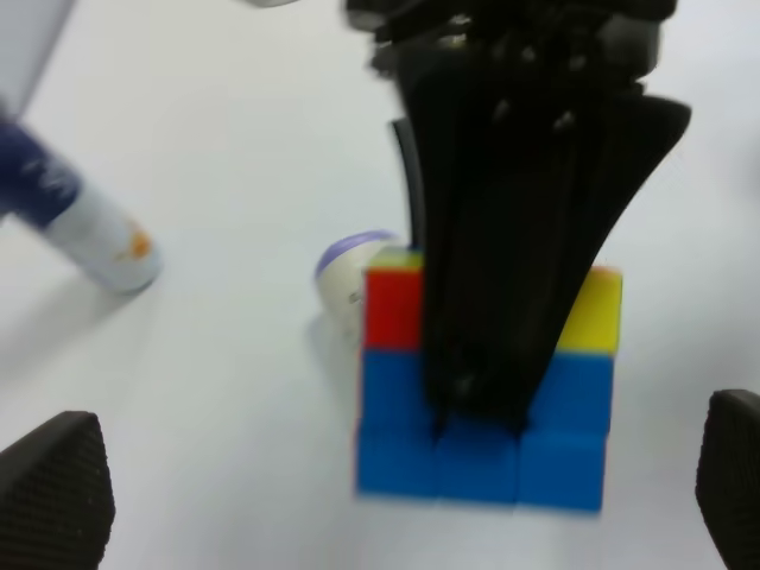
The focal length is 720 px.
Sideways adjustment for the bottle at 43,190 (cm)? Estimate: 17.3 cm to the left.
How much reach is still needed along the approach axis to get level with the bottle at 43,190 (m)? 0.263 m ahead.
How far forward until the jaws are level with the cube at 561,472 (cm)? That'd be 3.2 cm.
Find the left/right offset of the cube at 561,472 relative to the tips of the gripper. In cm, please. From here, 3.6 cm to the right.
